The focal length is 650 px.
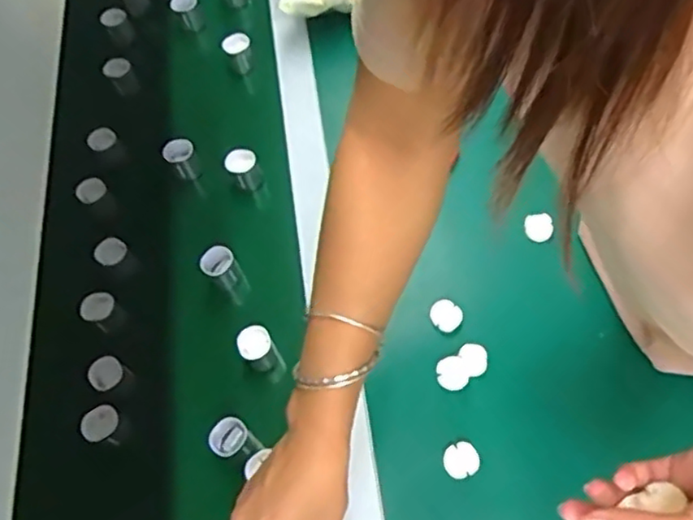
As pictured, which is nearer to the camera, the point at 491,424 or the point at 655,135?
the point at 655,135

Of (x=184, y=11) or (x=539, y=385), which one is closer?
(x=539, y=385)

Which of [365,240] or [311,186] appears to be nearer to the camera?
[365,240]

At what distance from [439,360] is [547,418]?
104 millimetres

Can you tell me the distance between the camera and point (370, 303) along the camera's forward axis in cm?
42.7

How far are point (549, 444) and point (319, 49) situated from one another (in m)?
0.514

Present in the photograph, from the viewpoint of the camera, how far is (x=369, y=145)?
38.7 cm

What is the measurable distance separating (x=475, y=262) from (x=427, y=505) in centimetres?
21.9

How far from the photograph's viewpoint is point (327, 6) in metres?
0.756

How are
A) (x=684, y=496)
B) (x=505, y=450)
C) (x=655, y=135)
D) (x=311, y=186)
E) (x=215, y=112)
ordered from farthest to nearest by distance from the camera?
(x=215, y=112) → (x=311, y=186) → (x=505, y=450) → (x=684, y=496) → (x=655, y=135)

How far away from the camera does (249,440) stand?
0.561 m

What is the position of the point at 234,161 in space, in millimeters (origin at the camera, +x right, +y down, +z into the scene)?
(-115, -102, 680)

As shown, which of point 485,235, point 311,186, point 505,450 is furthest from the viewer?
point 311,186

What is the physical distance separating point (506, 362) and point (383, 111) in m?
0.287

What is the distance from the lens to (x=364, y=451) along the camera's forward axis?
21.20 inches

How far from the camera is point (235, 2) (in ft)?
2.784

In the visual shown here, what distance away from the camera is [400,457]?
53.6 centimetres

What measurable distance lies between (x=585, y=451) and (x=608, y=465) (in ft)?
0.066

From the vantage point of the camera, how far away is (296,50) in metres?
0.776

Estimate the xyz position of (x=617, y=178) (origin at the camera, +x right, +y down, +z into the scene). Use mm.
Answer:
(105, -32, 247)

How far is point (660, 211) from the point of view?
256 mm

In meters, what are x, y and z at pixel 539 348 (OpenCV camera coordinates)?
(0.174, 0.080, 0.577)

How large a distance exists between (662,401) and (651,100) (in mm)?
397
